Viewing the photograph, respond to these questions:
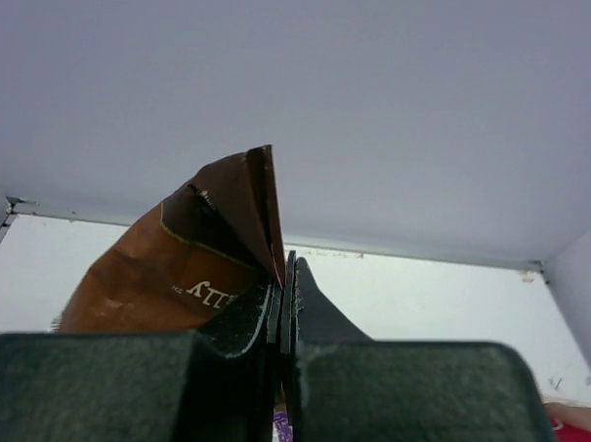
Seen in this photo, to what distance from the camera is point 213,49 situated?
20.27 inches

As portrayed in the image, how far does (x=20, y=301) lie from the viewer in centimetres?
59.8

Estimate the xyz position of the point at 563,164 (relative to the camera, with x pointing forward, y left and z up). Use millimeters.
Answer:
(674, -489, 103)

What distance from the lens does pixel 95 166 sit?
0.664 meters

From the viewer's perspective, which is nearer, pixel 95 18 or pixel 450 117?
pixel 95 18

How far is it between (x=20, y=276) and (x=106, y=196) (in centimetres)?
19.1

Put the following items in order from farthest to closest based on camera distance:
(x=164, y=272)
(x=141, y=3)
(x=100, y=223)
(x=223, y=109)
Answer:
(x=100, y=223) → (x=223, y=109) → (x=141, y=3) → (x=164, y=272)

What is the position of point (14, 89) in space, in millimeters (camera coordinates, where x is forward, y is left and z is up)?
(556, 406, 190)

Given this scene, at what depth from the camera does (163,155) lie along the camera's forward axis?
2.127 ft

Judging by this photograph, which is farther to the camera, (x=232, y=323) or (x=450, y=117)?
(x=450, y=117)

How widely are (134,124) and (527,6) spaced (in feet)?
1.897

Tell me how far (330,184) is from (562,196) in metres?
0.468

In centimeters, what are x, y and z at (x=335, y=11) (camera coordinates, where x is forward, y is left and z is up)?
(47.9, -5.1, 26.6)

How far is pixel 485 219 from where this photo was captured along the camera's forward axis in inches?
30.87

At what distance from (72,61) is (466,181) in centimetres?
66.8

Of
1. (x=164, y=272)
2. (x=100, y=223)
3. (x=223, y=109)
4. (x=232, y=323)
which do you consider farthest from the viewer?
(x=100, y=223)

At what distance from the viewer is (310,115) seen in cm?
59.3

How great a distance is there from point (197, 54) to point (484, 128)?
45.9cm

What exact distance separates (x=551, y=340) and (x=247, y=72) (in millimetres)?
774

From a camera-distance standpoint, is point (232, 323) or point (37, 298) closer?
point (232, 323)

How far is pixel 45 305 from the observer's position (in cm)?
60.1

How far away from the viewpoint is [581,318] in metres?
0.800

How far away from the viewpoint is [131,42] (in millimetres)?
507
